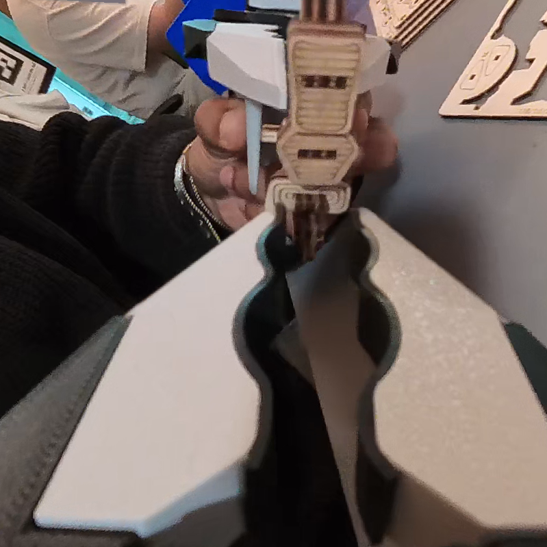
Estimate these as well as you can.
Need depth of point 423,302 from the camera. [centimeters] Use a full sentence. The camera is separated from point 423,302 by 9.6 cm.
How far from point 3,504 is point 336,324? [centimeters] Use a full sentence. From point 336,324 to point 3,504 it is 20.6 cm.
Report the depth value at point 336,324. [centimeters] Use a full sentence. The depth of point 336,324 is 26.4 cm.
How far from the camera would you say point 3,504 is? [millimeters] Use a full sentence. Measured from the camera, point 3,504 is 69 mm away.
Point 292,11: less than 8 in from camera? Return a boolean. false
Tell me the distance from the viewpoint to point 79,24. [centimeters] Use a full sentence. From the lens, point 79,24 is about 114.0 cm away.
